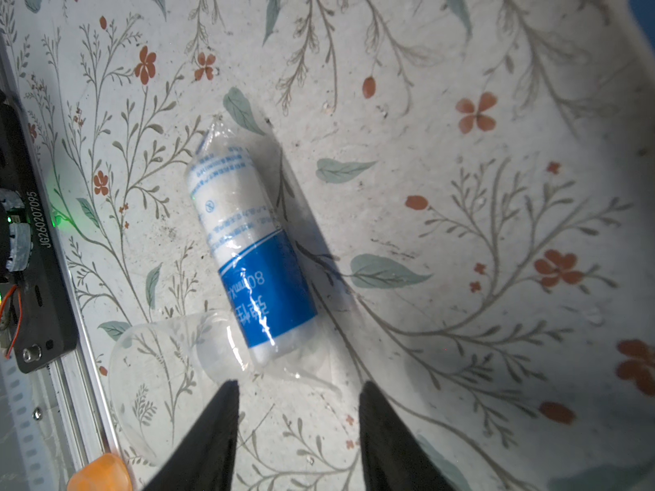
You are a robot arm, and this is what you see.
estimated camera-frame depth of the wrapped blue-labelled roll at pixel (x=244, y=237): 10.7 centimeters.
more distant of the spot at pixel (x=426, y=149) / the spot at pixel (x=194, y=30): The spot at pixel (x=194, y=30).
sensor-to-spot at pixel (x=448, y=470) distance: 11.7 centimeters.
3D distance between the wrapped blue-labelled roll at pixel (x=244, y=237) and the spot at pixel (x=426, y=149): 8.0 centimeters.
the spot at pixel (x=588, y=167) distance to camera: 9.9 centimeters.
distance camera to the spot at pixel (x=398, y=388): 12.1 centimeters.
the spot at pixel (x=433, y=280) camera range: 11.5 centimeters.
